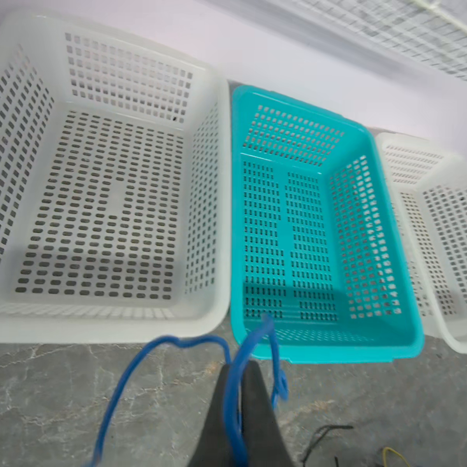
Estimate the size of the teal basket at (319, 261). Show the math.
Real size ~ 35.6 cm
Edges: (327, 111), (327, 362)
Size in pixels = 362 - 111 = 251 px
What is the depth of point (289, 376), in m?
0.364
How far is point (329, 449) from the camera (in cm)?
34.8
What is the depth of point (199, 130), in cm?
41.4
